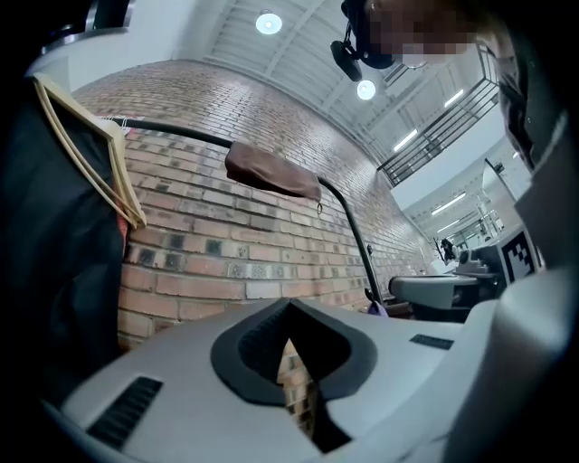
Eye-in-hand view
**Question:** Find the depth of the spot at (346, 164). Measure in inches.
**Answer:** 62.6

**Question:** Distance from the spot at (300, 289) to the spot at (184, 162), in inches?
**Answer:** 26.5

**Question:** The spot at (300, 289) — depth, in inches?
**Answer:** 18.5

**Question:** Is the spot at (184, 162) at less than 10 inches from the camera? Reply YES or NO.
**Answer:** NO

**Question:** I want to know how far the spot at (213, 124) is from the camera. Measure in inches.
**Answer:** 24.5

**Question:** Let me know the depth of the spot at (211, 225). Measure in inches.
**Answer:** 15.7

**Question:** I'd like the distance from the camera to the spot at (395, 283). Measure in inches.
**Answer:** 4.9

